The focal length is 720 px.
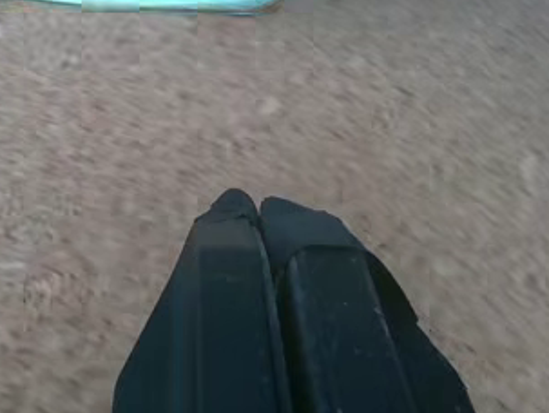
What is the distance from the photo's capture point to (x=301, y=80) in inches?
5.75

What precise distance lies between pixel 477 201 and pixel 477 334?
2.8 centimetres

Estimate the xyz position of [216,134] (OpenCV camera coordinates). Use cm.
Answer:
(-1.1, -1.3, 13.2)

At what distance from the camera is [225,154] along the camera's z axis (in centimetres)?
12.8

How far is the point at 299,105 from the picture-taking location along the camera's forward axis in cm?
14.0

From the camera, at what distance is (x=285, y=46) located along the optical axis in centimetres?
15.4

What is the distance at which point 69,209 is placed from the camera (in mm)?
115

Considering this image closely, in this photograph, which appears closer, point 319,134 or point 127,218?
point 127,218

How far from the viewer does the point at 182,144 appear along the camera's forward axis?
0.13 metres

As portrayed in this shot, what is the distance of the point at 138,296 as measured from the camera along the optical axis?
106 mm

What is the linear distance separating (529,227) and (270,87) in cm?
5.4

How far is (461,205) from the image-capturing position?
12.8cm

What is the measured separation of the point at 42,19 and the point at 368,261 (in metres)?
0.10

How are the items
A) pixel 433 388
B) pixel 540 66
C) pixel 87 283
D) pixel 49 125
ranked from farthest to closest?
1. pixel 540 66
2. pixel 49 125
3. pixel 87 283
4. pixel 433 388

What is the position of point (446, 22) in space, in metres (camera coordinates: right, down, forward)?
(0.039, -0.043, 0.168)

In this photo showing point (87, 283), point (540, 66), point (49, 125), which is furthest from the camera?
point (540, 66)

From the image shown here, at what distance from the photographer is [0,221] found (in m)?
0.11

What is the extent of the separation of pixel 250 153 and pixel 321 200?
0.02 meters

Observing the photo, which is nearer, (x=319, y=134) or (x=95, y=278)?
(x=95, y=278)

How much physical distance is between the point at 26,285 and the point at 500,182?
0.276ft

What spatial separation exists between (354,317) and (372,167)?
0.07 metres

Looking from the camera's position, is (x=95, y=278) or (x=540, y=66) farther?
(x=540, y=66)

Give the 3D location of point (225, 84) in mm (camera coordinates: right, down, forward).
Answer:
(-10, -24, 142)
